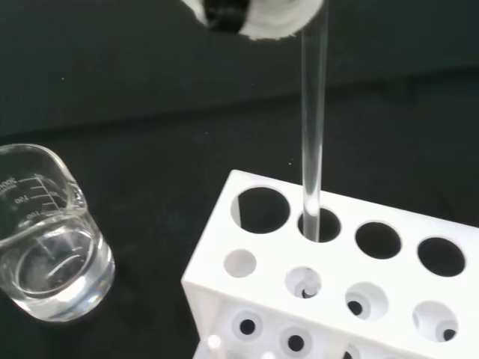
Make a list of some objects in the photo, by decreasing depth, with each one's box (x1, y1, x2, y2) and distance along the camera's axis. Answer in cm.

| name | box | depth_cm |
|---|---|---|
| clear glass beaker | [0, 144, 115, 322] | 30.7 |
| white plastic test tube rack | [182, 171, 479, 359] | 20.5 |

